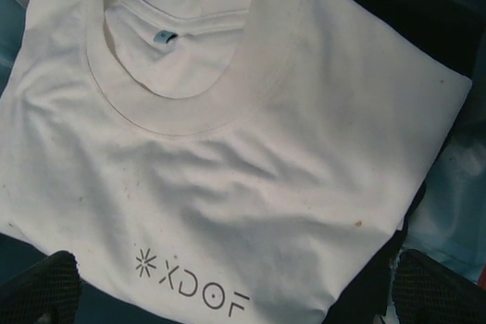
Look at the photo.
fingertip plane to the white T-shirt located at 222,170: 12.3 centimetres
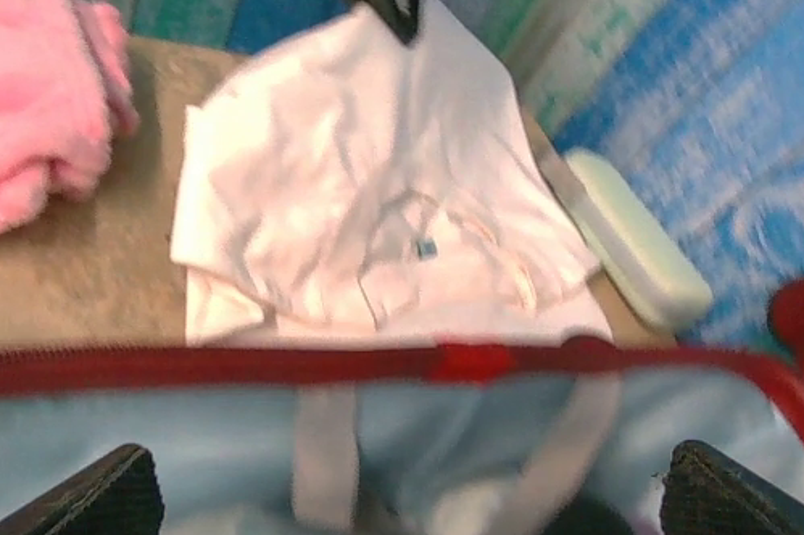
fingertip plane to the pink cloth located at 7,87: 25.2 centimetres
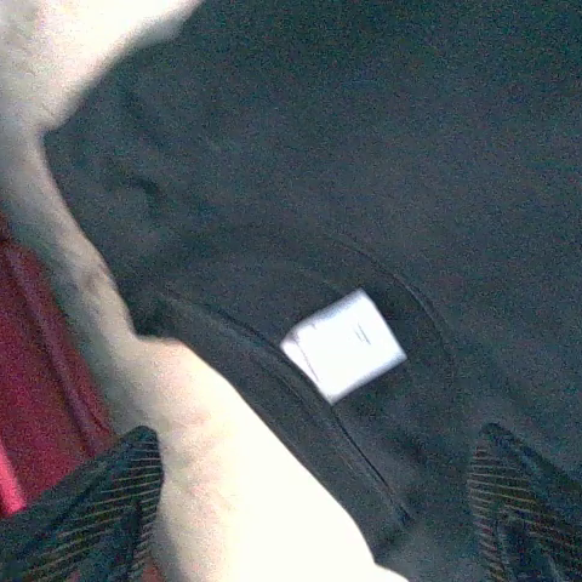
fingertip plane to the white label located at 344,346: 11.3 centimetres
